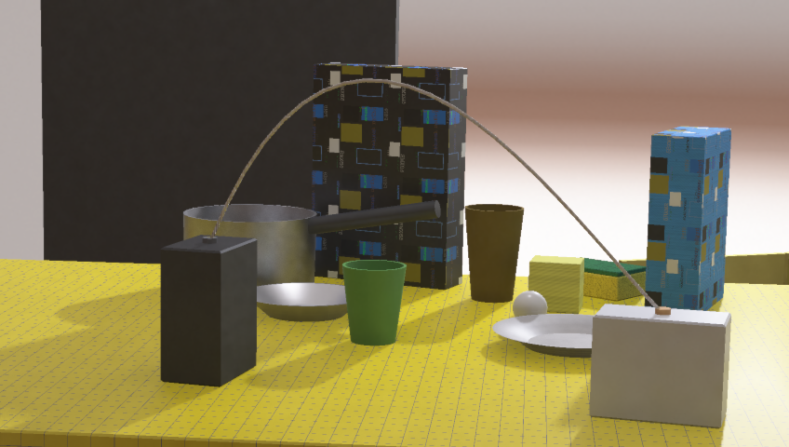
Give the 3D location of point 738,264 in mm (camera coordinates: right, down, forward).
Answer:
(735, 86, 3368)

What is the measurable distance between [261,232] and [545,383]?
52.3cm

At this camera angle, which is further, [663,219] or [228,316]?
[663,219]

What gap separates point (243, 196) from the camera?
12.331ft

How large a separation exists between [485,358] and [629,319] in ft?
0.919

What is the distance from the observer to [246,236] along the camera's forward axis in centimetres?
192.9

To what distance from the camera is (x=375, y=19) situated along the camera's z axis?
3.673 m

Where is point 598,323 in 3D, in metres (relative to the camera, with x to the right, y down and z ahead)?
(0.181, 0.089, 1.398)

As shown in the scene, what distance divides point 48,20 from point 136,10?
213 mm

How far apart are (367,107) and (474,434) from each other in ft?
2.535

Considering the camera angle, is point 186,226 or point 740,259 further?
point 740,259

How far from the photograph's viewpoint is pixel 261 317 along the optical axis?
1.830 m

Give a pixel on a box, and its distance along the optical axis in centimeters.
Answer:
[391, 167], 203.5 centimeters

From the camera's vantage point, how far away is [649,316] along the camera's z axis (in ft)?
4.589

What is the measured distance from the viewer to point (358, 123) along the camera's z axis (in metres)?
2.048

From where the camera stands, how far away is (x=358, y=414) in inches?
55.35

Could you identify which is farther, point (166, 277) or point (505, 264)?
point (505, 264)

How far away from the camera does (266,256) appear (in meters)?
1.938
